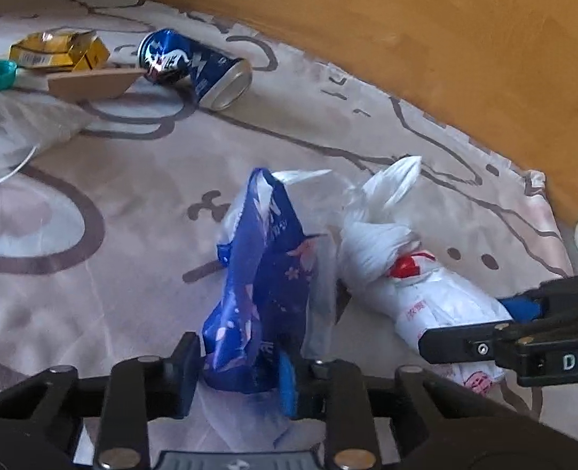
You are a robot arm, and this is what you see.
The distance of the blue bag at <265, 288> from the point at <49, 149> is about 19 cm.
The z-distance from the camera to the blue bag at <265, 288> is 15 cm.
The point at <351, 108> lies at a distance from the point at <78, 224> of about 39 cm.
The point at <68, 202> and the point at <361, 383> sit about 20 cm from each other.
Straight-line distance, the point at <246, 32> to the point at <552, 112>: 49 cm.
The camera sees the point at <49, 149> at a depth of 24 cm.
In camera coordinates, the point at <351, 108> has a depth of 49 cm.
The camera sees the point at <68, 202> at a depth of 21 cm.
